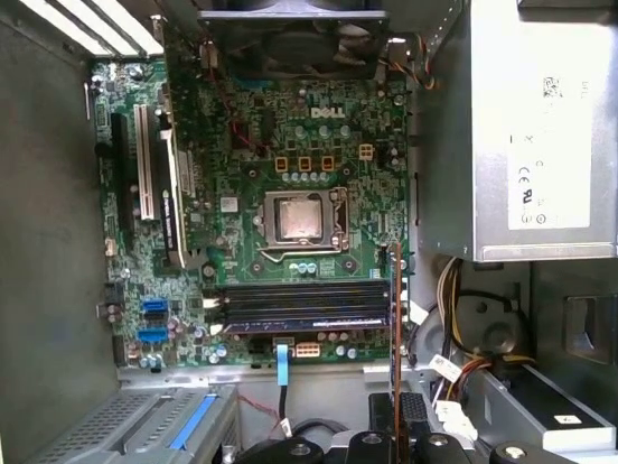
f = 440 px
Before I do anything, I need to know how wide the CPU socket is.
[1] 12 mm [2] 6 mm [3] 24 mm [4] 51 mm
[4] 51 mm
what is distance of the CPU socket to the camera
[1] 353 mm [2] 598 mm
[1] 353 mm
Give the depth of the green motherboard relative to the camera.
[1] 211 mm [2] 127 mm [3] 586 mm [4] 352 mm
[4] 352 mm
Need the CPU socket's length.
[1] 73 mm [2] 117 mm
[1] 73 mm
